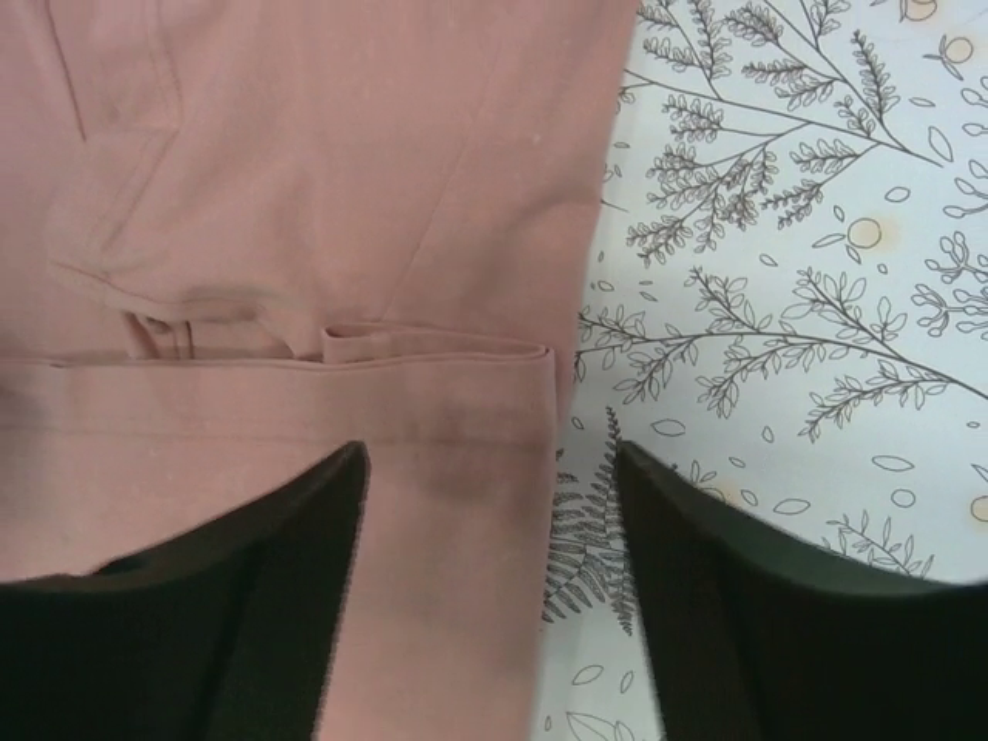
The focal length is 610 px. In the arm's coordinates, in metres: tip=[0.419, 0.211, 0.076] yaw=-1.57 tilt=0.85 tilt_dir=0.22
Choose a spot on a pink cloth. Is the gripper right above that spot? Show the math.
Pink cloth: pixel (306, 216)
Spot straight below the gripper: (533, 425)
Offset right in the image ≈ -0.084 m
Offset up in the image ≈ 0.074 m
Image right, in the arm's axes = (cos(yaw), sin(yaw)) = (cos(-1.57), sin(-1.57)) = (0.001, -1.000)
Image up, in the arm's axes = (-sin(yaw), cos(yaw)) = (1.000, 0.001)
Move = offset right × image right + offset up × image up = -0.084 × (0.001, -1.000) + 0.074 × (1.000, 0.001) = (0.074, 0.084) m
New position = tip + move = (0.419, 0.211) + (0.074, 0.084) = (0.493, 0.295) m
Length of the move = √(0.074² + 0.084²) = 0.112 m
Lined up (within 0.02 m)? 0.112 ≥ 0.02, so no
